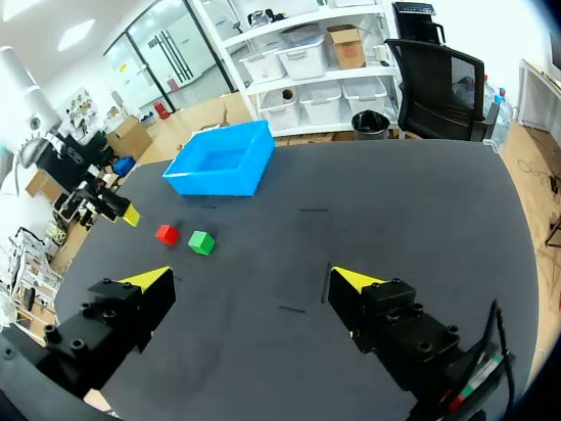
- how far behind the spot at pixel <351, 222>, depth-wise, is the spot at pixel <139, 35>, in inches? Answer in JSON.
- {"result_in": 77.2}
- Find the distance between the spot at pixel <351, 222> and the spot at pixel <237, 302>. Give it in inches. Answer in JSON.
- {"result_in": 8.0}
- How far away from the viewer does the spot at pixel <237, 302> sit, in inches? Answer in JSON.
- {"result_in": 11.3}
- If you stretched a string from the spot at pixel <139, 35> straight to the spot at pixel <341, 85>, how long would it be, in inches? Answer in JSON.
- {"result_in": 150.4}
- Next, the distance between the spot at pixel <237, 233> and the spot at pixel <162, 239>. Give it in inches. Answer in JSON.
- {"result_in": 6.4}
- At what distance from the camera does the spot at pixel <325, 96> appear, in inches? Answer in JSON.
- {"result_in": 55.4}
